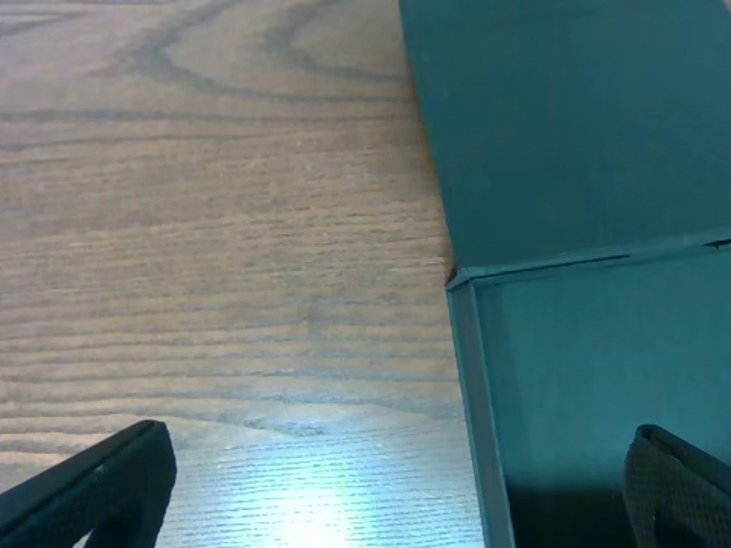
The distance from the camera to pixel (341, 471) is 0.303 meters.
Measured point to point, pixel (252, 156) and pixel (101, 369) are 0.164 meters apart.
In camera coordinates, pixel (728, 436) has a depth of 0.284 meters.
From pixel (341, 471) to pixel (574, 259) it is 0.188 meters.
